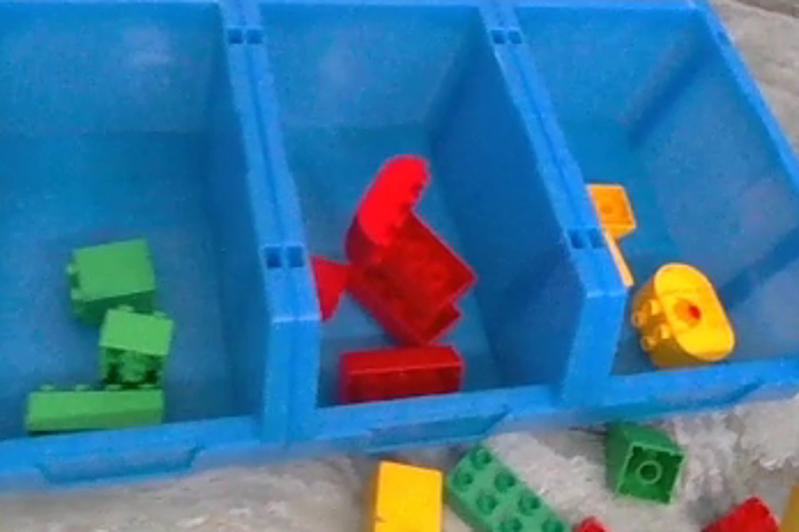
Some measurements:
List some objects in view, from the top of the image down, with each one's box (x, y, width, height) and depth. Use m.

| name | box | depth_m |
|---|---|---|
| red toy brick | [345, 154, 83, 111] | 0.479 |
| yellow toy brick | [589, 184, 49, 104] | 0.573 |
| red toy brick | [373, 214, 104, 99] | 0.493 |
| green toy brick | [67, 240, 90, 85] | 0.471 |
| red toy brick | [311, 256, 39, 64] | 0.500 |
| yellow toy brick | [631, 263, 104, 105] | 0.532 |
| red toy brick | [350, 265, 111, 80] | 0.506 |
| green toy brick | [99, 309, 74, 80] | 0.418 |
| red toy brick | [338, 345, 125, 58] | 0.467 |
| green toy brick | [25, 387, 138, 48] | 0.429 |
| green toy brick | [606, 421, 78, 83] | 0.484 |

